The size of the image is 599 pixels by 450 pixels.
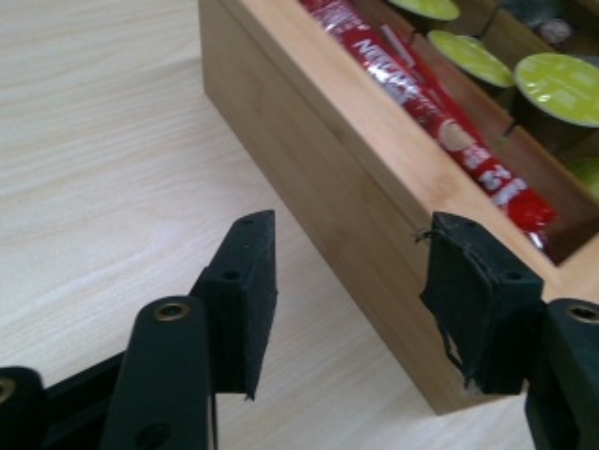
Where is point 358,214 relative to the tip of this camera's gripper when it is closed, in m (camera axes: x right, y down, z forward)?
(0.009, -0.012, 0.053)

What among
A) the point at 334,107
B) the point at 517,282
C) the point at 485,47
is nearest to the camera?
the point at 517,282

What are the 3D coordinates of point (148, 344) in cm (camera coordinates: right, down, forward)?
(-2.3, 1.8, 6.3)

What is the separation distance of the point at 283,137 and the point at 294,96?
27mm

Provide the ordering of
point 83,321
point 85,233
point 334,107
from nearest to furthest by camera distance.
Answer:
point 334,107
point 83,321
point 85,233

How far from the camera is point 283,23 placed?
17.2 centimetres

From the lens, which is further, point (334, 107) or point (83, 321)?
point (83, 321)

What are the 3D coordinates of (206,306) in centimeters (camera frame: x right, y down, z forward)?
(-1.7, 1.5, 7.6)

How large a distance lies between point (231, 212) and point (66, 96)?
0.13 meters

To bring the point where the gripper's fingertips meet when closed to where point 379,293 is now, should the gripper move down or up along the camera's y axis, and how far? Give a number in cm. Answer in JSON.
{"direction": "down", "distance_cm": 2.3}

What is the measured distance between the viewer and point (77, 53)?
0.27m

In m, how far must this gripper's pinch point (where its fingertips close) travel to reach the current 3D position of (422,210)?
0.03

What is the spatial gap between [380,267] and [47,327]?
0.14 metres

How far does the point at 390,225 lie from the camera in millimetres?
150

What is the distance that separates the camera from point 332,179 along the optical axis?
17.2cm

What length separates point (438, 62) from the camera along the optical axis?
0.19 meters

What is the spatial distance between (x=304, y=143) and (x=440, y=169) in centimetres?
6.5

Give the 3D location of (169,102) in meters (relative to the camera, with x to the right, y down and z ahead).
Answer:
(-0.080, -0.076, 0.255)

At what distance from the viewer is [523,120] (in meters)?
0.19

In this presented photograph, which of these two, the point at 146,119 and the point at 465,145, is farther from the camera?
the point at 146,119

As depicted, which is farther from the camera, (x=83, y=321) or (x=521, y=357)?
(x=83, y=321)

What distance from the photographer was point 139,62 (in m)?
0.27

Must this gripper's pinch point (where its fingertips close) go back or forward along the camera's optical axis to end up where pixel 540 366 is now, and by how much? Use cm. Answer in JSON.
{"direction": "back", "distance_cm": 4.3}

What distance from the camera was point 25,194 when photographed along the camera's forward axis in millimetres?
209

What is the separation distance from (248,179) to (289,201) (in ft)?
0.10

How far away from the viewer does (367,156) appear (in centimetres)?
14.4

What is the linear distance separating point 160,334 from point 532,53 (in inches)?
9.62
